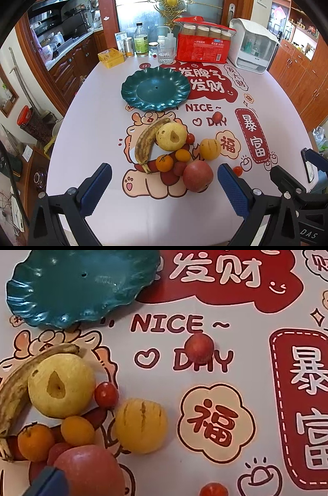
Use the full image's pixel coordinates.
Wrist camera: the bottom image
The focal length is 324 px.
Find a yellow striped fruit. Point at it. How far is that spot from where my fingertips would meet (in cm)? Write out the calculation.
Where the fingertips would meet: pixel (205, 465), depth ~ 12.9 cm
Yellow striped fruit: pixel (141, 425), depth ~ 28.0 cm
Forward = object depth - fingertip depth = 28.0 - 12.9 = 15.1 cm
Right of the fingertips ~ -5.5 cm
Down from the fingertips ~ 0.7 cm
Distance = sqrt(forward**2 + right**2 + down**2) = sqrt(15.1**2 + (-5.5)**2 + 0.7**2) = 16.1 cm
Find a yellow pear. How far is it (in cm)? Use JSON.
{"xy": [61, 385], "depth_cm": 30.8}
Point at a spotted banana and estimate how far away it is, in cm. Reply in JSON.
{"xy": [15, 398], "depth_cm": 31.5}
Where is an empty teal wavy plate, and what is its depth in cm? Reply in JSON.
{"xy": [84, 273], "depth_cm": 45.9}
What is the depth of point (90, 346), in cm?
39.0
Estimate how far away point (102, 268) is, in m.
0.466
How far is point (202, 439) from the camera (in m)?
0.327
